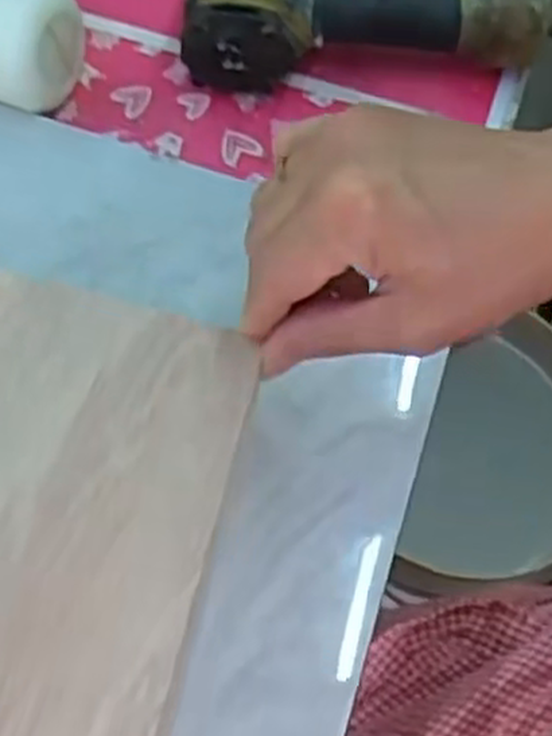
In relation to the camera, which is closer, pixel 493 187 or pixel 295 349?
pixel 493 187

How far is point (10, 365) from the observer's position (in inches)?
12.79

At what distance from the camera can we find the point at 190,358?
1.082 ft

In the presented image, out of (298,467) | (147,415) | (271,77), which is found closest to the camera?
(147,415)

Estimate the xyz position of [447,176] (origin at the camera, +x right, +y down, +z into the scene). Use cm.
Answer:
(5.1, -5.7, 27.8)

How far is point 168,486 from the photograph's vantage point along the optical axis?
30.9cm

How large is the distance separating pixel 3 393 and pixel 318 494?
0.150m

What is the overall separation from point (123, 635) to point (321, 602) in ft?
0.393

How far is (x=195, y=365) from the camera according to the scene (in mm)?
330

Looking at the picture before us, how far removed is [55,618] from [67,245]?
0.697 feet

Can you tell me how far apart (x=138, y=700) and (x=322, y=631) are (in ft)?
0.385

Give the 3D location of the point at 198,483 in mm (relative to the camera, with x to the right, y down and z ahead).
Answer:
(-25, 37, 311)

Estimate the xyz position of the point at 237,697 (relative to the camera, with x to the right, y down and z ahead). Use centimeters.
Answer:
(-1.5, 12.7, 37.2)

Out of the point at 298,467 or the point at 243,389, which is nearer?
the point at 243,389

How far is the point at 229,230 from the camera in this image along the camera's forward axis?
0.457 meters

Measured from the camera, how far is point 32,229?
0.451m

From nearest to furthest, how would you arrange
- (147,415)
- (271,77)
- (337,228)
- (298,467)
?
1. (337,228)
2. (147,415)
3. (298,467)
4. (271,77)

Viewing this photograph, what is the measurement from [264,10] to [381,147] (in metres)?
0.224

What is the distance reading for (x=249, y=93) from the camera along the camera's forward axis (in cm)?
50.7

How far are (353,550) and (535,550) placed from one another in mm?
372

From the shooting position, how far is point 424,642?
460 mm

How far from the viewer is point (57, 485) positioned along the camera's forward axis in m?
0.304

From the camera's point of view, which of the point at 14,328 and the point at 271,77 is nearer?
the point at 14,328
